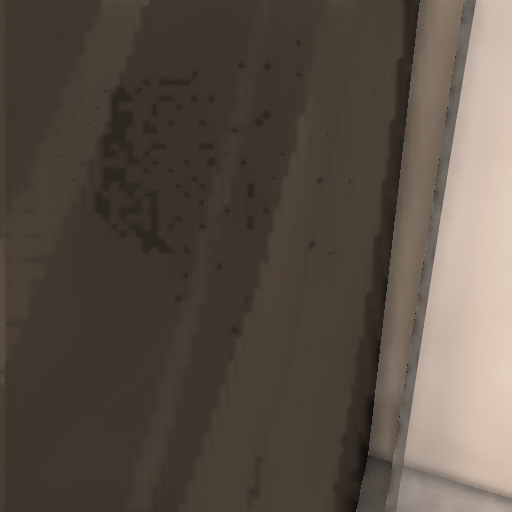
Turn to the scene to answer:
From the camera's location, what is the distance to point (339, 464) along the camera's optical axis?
1.729 ft

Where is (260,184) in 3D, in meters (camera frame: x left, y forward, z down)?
(-0.002, 0.158, -0.026)

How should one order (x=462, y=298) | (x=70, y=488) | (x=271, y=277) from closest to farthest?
(x=70, y=488)
(x=271, y=277)
(x=462, y=298)

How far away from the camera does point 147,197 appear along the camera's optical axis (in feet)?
0.316

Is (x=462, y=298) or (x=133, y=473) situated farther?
(x=462, y=298)

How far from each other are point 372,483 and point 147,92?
1.138 metres

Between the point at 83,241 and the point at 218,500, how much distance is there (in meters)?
0.130

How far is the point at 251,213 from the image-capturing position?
0.154 metres

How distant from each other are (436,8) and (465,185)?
0.275 meters

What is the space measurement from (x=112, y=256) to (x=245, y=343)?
0.089 m

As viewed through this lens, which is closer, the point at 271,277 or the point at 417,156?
the point at 271,277

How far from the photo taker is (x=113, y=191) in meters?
0.086

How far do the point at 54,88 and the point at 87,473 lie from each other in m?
0.077

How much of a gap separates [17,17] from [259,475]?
210 millimetres

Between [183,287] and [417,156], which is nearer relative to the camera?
[183,287]

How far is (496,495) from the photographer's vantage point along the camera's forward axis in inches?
38.67

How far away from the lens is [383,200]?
1.836 ft

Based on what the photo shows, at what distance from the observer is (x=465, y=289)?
0.796 meters

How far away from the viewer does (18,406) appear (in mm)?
72

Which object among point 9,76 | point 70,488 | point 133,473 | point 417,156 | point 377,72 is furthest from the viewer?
point 417,156

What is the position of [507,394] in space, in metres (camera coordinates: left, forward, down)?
(-0.508, 0.859, 0.280)

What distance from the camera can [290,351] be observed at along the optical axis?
23.2 cm

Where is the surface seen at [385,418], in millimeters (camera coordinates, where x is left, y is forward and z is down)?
(-309, 1014, 387)
